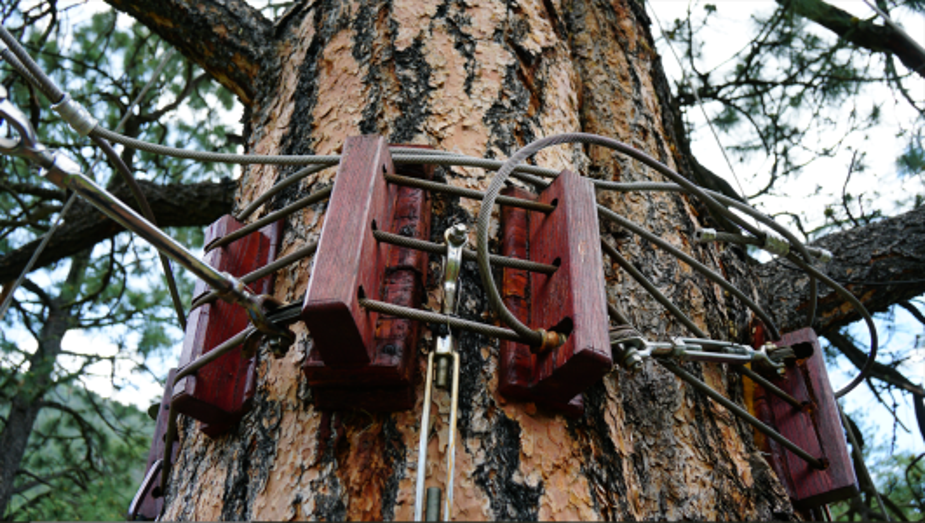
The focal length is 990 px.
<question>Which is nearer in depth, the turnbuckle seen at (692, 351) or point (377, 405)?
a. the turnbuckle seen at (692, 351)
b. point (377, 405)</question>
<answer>b</answer>
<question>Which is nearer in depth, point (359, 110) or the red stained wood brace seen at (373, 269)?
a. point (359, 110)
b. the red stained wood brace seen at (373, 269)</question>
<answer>b</answer>
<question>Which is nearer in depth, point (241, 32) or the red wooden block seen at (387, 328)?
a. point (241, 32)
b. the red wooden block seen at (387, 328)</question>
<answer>b</answer>
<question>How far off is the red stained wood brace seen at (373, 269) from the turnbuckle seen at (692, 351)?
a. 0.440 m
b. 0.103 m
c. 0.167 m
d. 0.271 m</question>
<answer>a</answer>
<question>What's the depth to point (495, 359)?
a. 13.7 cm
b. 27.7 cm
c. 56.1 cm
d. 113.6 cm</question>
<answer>d</answer>
